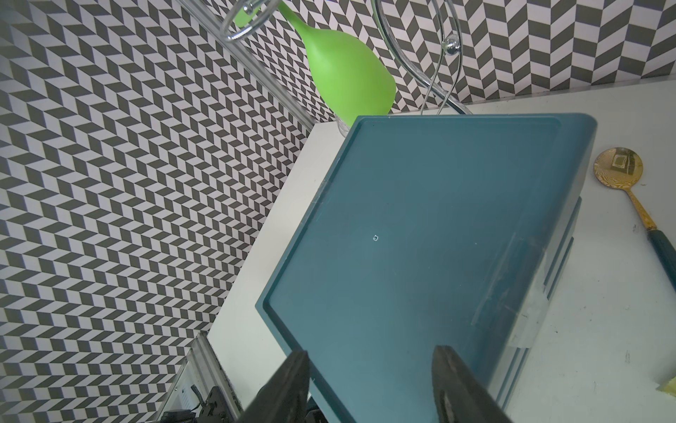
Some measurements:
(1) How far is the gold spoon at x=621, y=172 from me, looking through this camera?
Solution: 10.9 inches.
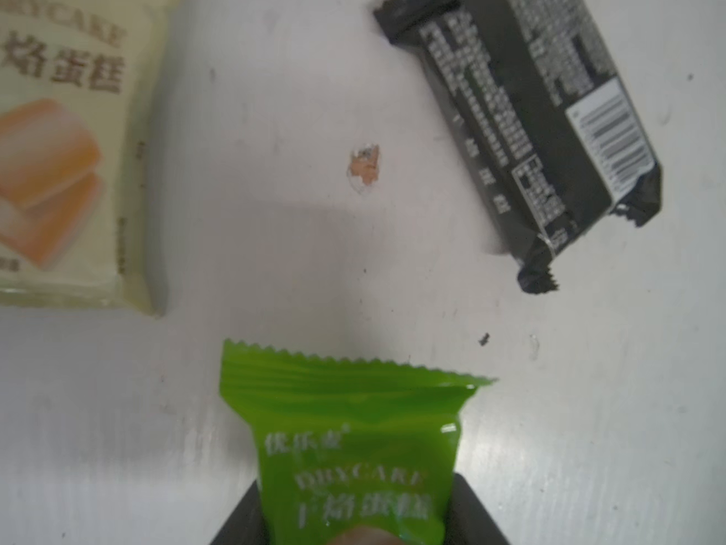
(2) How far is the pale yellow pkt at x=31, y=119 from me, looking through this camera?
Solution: 2.8 inches.
